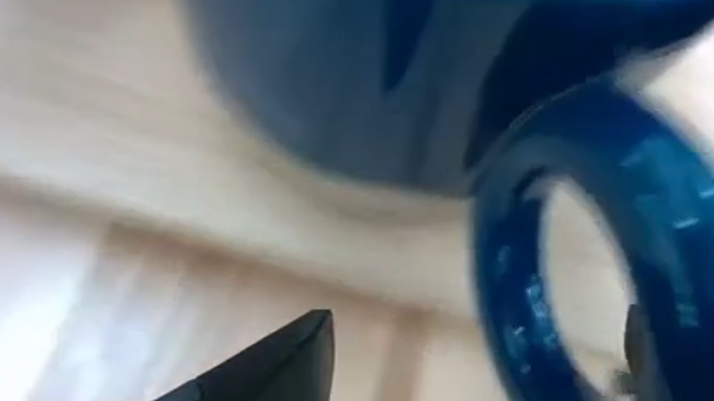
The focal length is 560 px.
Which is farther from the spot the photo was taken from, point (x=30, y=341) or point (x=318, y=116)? Point (x=30, y=341)
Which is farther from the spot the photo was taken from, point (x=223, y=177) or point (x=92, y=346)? Point (x=92, y=346)
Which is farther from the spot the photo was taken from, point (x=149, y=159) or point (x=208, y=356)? Point (x=208, y=356)
